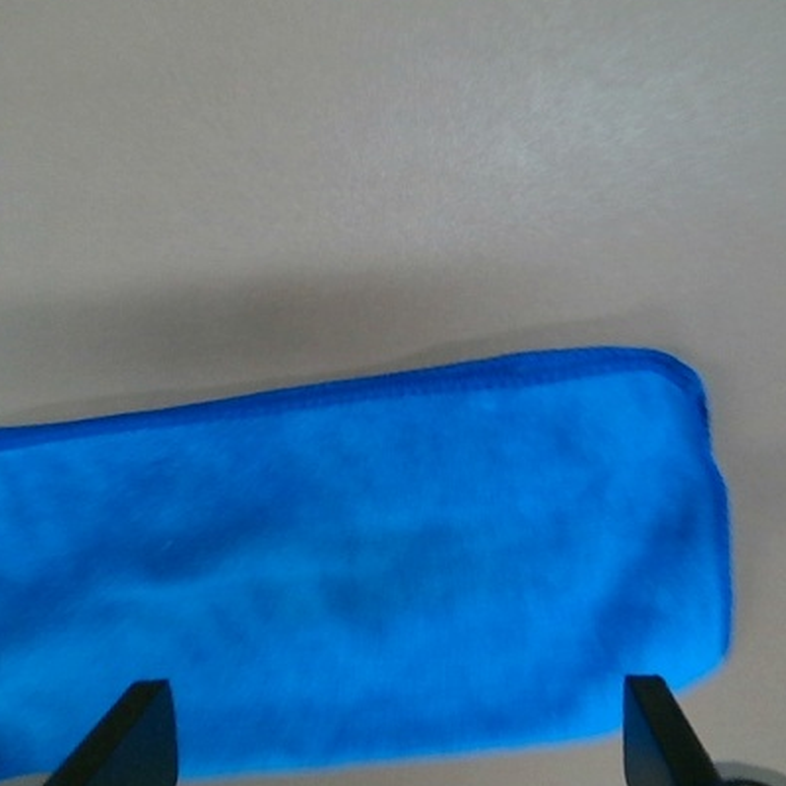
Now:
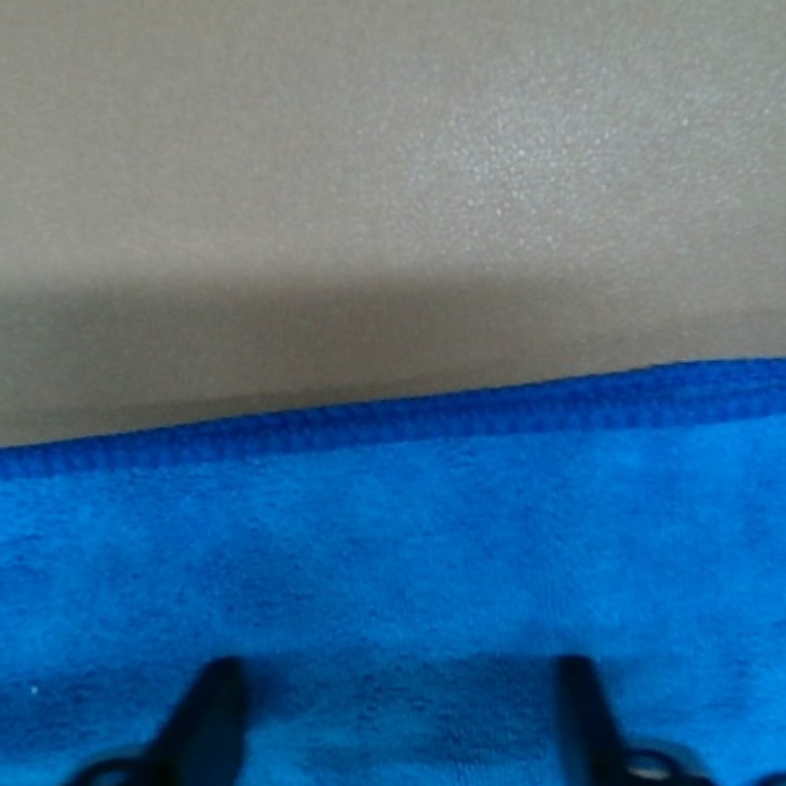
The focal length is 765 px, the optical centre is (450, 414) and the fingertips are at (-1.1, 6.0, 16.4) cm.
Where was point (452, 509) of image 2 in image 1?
[395, 436]
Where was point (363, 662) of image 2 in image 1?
[350, 525]
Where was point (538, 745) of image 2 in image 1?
[450, 570]
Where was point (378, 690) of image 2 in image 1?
[358, 540]
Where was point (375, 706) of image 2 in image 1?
[357, 549]
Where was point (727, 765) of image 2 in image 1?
[557, 577]
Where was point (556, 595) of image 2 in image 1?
[454, 482]
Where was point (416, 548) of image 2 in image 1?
[376, 459]
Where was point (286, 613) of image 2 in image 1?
[307, 498]
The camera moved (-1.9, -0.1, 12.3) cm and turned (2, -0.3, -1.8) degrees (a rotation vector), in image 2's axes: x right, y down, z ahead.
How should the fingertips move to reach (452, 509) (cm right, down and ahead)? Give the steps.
In image 1: (395, 436)
Lens distortion: small
Corrected for the turn = (395, 436) rotated by (-2, 0.3, 1.8) degrees = (398, 461)
Disparity in x = 398 - 452 = -54 px
Pixels from centre = 398 - 450 = -52 px
Depth = (focal length * move right - pixels from centre * move ahead) / disparity = (765 * (-1.9) - (-52) * 12.3) / (-54) = (-1453.5 - (-639.6)) / (-54) = -813.9 / (-54) = 15.1 cm
Right of the camera = (x - centre x) * depth / focal length = (452 - 450) * 15.1 / 765 = 0.0 cm
Down from the camera = (y - centre y) * depth / focal length = (509 - 414) * 15.1 / 765 = 1.9 cm
From the fingertips = (right, down, depth) - fingertips = (0.0, 1.9, 15.1) - (-1.1, 6.0, 16.4) = (1.1, -4.1, -1.3) cm
Between the fingers? no
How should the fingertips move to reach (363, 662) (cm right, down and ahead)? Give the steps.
In image 1: (350, 525)
Lens distortion: small
Corrected for the turn = (350, 525) rotated by (-2, 0.3, 1.8) degrees = (350, 549)
Disparity in y = 549 - 662 = -113 px
Pixels from centre = 549 - 414 = 135 px
Depth = (focal length * move down - pixels from centre * move ahead) / disparity = (765 * (-0.1) - 135 * 12.3) / (-113) = (-76.5 - 1660.5) / (-113) = -1737 / (-113) = 15.4 cm
Right of the camera = (x - centre x) * depth / focal length = (363 - 450) * 15.4 / 765 = -1.8 cm
Down from the camera = (y - centre y) * depth / focal length = (662 - 414) * 15.4 / 765 = 5.0 cm
From the fingertips = (right, down, depth) - fingertips = (-1.8, 5.0, 15.4) - (-1.1, 6.0, 16.4) = (-0.7, -1.0, -1.0) cm
Between the fingers? maybe
